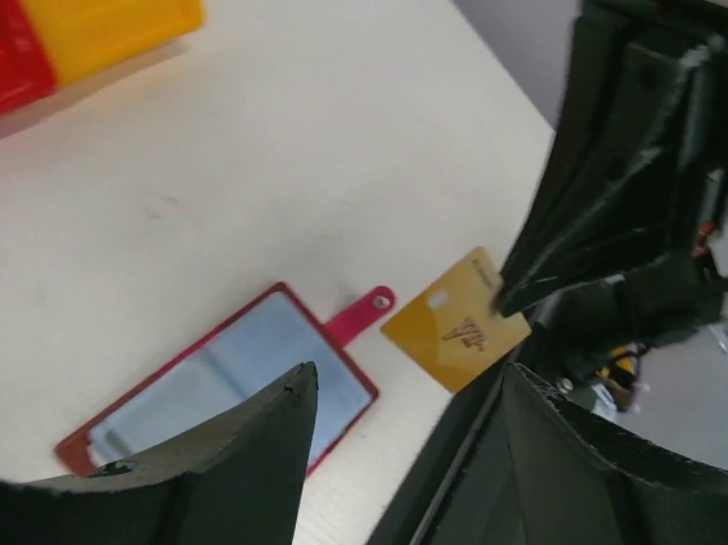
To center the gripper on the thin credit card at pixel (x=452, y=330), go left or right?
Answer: Right.
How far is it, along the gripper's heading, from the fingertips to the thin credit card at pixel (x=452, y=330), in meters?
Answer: Around 0.056 meters.
